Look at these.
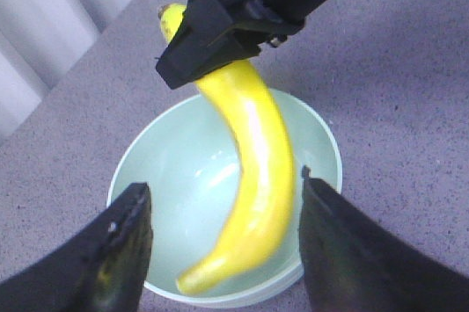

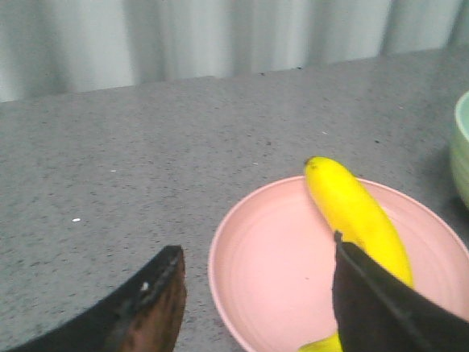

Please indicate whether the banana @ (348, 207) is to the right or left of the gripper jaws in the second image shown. right
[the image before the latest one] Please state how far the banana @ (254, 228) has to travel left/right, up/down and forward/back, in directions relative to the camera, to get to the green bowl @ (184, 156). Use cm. 6.0 left, 3.6 up, 13.0 forward
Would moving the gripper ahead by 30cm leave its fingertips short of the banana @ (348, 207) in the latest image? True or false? False.
